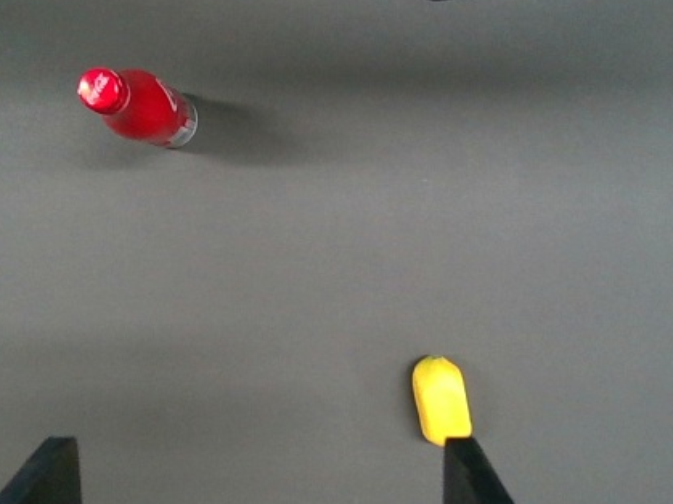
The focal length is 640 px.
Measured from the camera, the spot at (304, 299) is 61.9 centimeters away.
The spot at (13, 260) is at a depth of 60.0 centimeters.
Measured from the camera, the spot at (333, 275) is 61.7 centimeters away.
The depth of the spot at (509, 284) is 62.7 centimeters.
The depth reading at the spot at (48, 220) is 59.6 centimeters.
